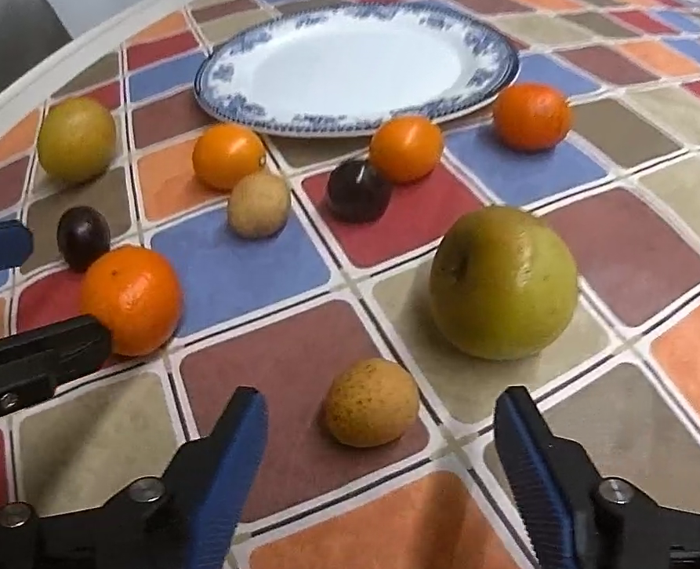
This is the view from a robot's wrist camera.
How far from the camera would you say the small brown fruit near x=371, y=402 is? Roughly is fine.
13 cm.
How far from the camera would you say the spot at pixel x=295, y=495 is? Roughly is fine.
14 cm.
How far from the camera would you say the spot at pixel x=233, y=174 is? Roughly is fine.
22 cm.
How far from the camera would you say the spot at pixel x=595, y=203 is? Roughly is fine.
21 cm.
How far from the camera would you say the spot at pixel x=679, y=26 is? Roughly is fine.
38 cm.
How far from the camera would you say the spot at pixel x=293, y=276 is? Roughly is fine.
19 cm.
